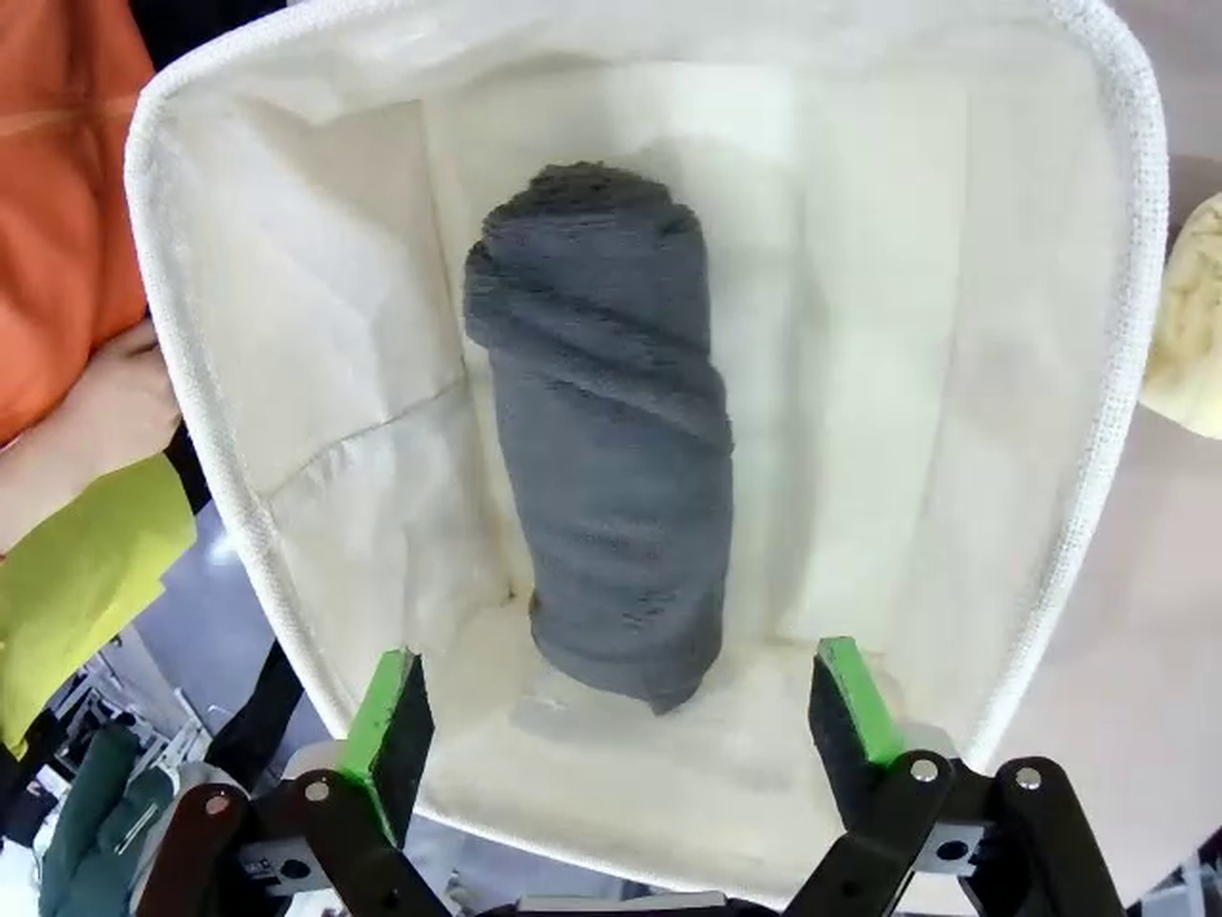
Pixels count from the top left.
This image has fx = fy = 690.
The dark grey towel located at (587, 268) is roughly 0.07 meters across.
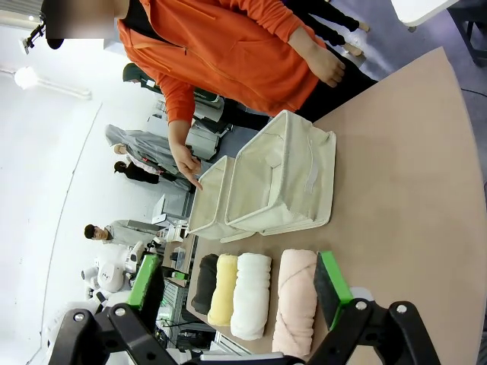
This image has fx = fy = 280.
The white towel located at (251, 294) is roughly 0.09 meters across.
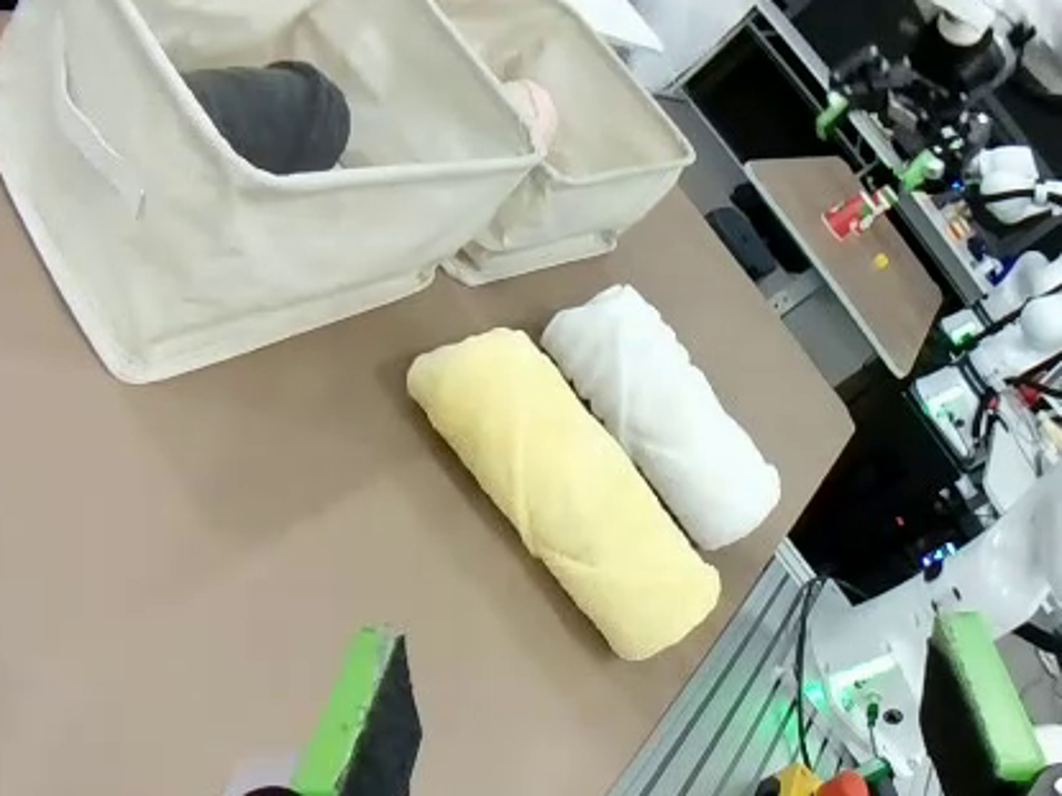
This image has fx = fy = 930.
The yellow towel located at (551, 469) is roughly 0.08 meters across.
